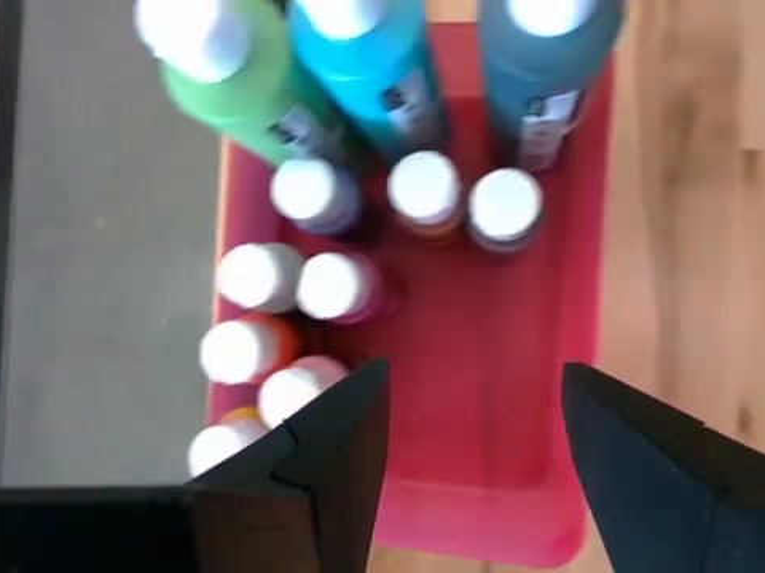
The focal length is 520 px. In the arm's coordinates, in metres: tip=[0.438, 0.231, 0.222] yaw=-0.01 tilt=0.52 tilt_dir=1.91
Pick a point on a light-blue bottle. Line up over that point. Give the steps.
Light-blue bottle: pixel (365, 70)
Going straight down, the gripper lands at: (515, 368)
Gap right in the image ≈ -0.043 m
Gap up in the image ≈ 0.107 m
Image right, in the arm's axes = (cos(yaw), sin(yaw)) = (cos(-0.01), sin(-0.01)) = (1.000, -0.010)
Image up, in the arm's axes = (-sin(yaw), cos(yaw)) = (0.010, 1.000)
Move = gap right * image right + gap up * image up = -0.043 * (1.000, -0.010) + 0.107 * (0.010, 1.000) = (-0.042, 0.107) m
Target = tip + move = (0.438, 0.231) + (-0.042, 0.107) = (0.396, 0.338) m
Length of the move = sqrt((-0.042)^2 + 0.107^2) = 0.115 m
Already lined up (within 0.02 m)? 0.115 >= 0.02, so no
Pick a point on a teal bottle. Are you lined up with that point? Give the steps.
Teal bottle: pixel (549, 70)
Going straight down, the gripper lands at: (515, 368)
Gap right in the image ≈ 0.020 m
Gap up in the image ≈ 0.100 m
Image right, in the arm's axes = (cos(yaw), sin(yaw)) = (cos(-0.01), sin(-0.01)) = (1.000, -0.010)
Image up, in the arm's axes = (-sin(yaw), cos(yaw)) = (0.010, 1.000)
Move = gap right * image right + gap up * image up = 0.020 * (1.000, -0.010) + 0.100 * (0.010, 1.000) = (0.021, 0.100) m
Target = tip + move = (0.438, 0.231) + (0.021, 0.100) = (0.459, 0.331) m
Length of the move = sqrt(0.021^2 + 0.100^2) = 0.102 m
Lined up (within 0.02 m)? 0.102 >= 0.02, so no
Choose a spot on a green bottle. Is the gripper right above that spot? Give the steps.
Green bottle: pixel (231, 80)
Going straight down, the gripper lands at: (515, 368)
Gap right in the image ≈ -0.089 m
Gap up in the image ≈ 0.103 m
Image right, in the arm's axes = (cos(yaw), sin(yaw)) = (cos(-0.01), sin(-0.01)) = (1.000, -0.010)
Image up, in the arm's axes = (-sin(yaw), cos(yaw)) = (0.010, 1.000)
Move = gap right * image right + gap up * image up = -0.089 * (1.000, -0.010) + 0.103 * (0.010, 1.000) = (-0.088, 0.104) m
Target = tip + move = (0.438, 0.231) + (-0.088, 0.104) = (0.350, 0.335) m
Length of the move = sqrt((-0.088)^2 + 0.104^2) = 0.136 m
Lined up (within 0.02 m)? 0.136 >= 0.02, so no
